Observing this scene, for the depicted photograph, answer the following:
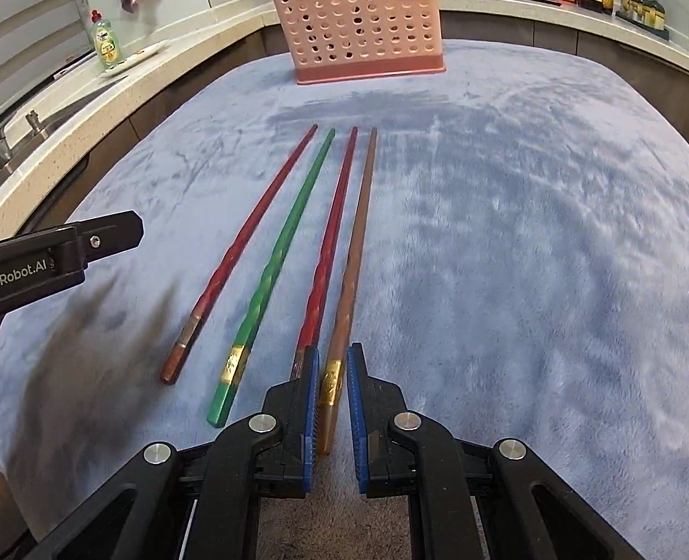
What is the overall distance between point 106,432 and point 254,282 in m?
0.12

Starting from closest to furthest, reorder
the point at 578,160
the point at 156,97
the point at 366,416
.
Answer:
1. the point at 366,416
2. the point at 578,160
3. the point at 156,97

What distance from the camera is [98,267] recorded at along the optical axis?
219 millimetres

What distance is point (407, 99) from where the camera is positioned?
29.3 cm

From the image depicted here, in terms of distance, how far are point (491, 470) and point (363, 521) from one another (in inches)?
2.41

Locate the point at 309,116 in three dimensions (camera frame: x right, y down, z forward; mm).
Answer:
(-32, -156, 299)

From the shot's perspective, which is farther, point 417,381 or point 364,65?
point 364,65

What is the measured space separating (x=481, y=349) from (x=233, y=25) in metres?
0.79

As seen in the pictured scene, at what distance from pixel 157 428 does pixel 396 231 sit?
0.16 meters

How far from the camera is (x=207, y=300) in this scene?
0.17 m

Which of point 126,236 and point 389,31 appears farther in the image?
point 389,31

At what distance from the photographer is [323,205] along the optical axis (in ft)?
0.69

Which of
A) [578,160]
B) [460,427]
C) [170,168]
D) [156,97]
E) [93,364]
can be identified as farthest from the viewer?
[156,97]

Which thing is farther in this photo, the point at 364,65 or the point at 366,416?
the point at 364,65

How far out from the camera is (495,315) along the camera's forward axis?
14.3cm

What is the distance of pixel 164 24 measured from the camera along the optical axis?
2.242 ft

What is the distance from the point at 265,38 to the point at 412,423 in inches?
37.14

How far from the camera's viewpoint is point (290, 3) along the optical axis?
11.14 inches

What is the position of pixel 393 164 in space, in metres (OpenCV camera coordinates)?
(0.034, -0.080, 0.225)

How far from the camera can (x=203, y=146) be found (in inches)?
12.08

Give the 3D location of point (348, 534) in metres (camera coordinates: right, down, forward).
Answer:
(0.002, 0.092, 0.098)

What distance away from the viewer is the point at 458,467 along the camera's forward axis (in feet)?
0.21

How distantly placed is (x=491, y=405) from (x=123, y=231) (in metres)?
0.18
